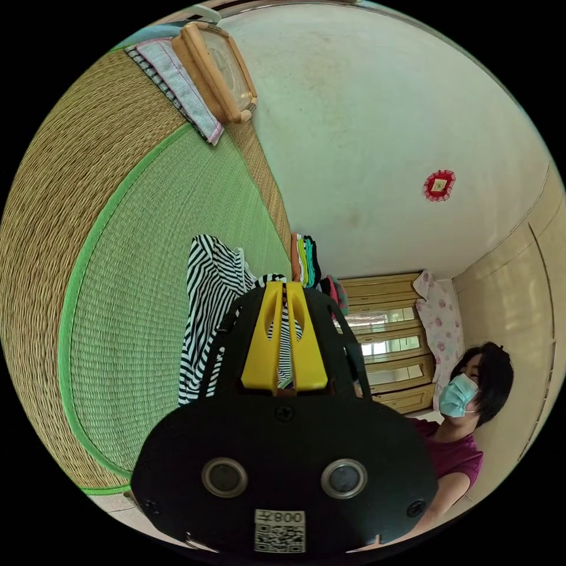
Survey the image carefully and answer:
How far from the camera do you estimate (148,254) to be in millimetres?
175

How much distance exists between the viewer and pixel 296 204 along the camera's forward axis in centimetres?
105.3

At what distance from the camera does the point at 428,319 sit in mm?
1639

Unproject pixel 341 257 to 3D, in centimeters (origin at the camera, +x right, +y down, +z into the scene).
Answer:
(64.2, -28.2, 174.3)

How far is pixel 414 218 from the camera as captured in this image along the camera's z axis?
1.035 m

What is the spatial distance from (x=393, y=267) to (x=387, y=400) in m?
1.716

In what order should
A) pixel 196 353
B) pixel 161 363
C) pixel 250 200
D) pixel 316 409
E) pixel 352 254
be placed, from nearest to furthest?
pixel 316 409 < pixel 161 363 < pixel 196 353 < pixel 250 200 < pixel 352 254

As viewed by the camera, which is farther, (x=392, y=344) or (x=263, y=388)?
(x=392, y=344)

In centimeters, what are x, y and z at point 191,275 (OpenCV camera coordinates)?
(-15.0, -1.3, 25.0)

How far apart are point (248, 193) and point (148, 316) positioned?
1.637ft

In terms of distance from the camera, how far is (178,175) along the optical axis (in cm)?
22.0

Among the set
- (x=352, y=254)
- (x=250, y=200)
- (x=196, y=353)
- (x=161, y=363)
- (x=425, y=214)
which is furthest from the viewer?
(x=352, y=254)

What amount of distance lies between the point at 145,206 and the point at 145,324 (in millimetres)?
158

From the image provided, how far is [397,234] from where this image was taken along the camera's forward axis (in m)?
1.271

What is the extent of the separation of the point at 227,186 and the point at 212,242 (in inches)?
8.19

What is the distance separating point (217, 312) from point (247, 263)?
210 mm

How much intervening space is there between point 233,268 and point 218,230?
95 millimetres

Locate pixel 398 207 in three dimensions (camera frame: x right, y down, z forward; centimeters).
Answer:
(84.0, -55.7, 96.3)

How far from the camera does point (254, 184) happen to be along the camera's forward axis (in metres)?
0.567

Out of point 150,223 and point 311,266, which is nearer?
point 150,223

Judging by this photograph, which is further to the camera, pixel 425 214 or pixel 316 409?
pixel 425 214

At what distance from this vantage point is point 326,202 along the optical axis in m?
1.018

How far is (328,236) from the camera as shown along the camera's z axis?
1.387 metres
